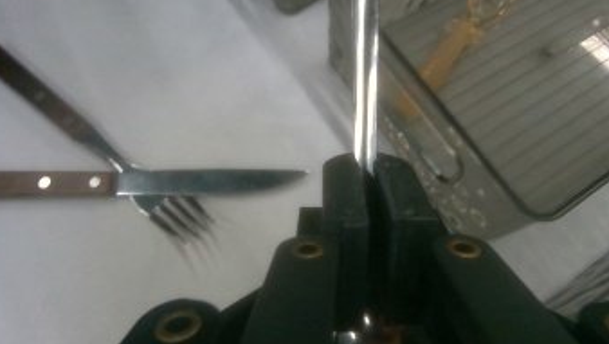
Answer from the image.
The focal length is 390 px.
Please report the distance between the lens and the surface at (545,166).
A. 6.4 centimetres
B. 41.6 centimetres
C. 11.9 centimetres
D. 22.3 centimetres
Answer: D.
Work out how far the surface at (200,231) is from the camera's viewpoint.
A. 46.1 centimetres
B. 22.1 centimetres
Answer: B.
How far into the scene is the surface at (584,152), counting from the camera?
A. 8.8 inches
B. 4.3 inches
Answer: A.
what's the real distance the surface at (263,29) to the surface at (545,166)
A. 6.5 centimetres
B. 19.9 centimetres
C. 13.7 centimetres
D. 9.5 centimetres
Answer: B.
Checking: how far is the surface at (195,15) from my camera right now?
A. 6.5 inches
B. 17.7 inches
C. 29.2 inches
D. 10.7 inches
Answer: D.
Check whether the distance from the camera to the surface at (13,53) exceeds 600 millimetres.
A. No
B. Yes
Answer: A.
